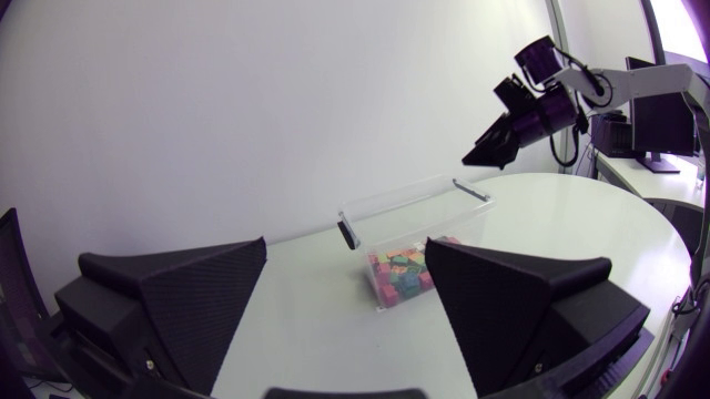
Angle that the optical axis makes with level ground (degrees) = 24
